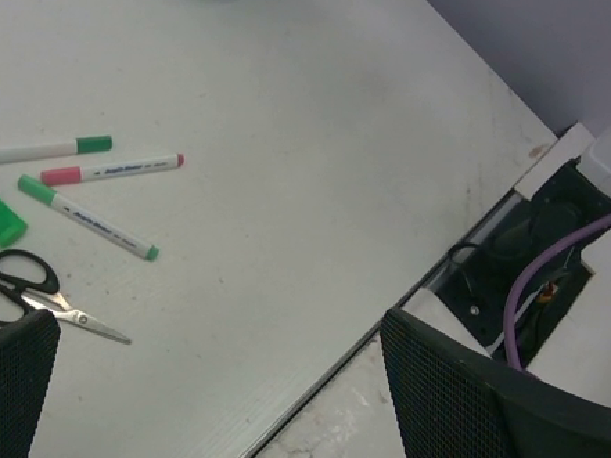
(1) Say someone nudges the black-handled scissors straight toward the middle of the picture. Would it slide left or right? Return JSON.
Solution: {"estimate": "right"}
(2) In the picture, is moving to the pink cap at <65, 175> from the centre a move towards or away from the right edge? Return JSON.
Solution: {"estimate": "away from"}
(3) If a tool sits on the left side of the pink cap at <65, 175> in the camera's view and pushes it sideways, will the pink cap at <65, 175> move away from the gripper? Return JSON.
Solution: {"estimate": "no"}
